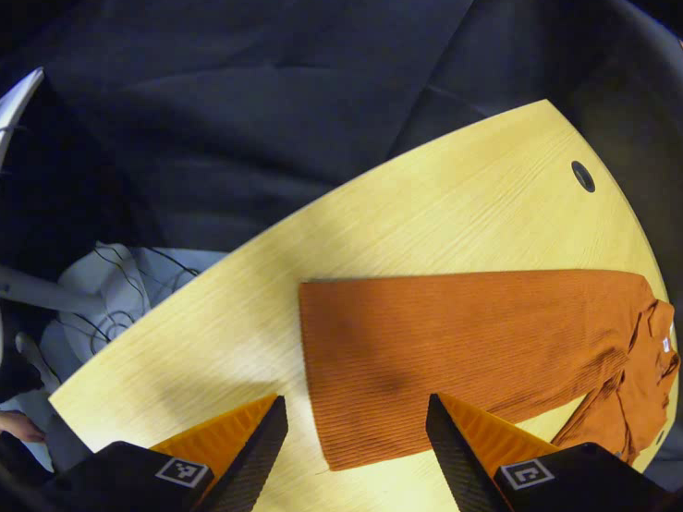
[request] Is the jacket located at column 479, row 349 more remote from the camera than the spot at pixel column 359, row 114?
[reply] no
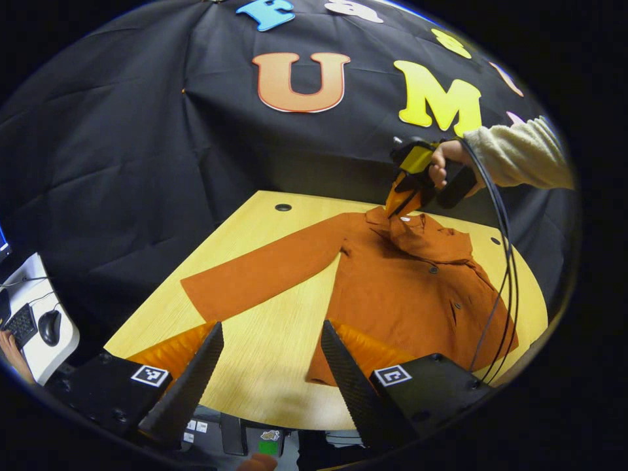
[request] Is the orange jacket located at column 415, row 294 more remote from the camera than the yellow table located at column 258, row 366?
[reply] yes
